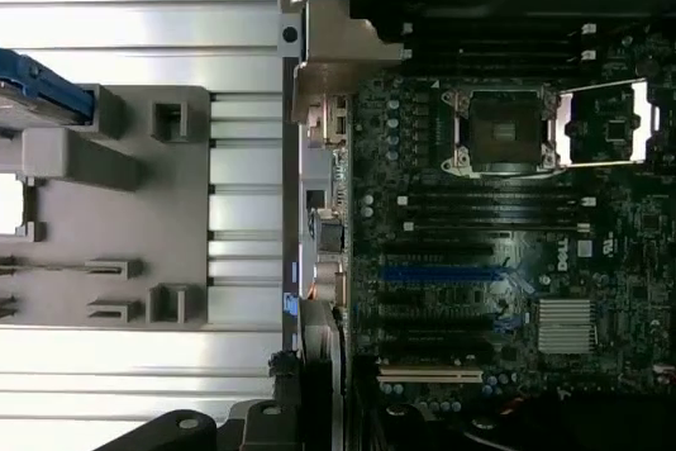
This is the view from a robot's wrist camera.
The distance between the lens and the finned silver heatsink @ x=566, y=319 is 40 cm.
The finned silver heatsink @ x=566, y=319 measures 4 cm across.
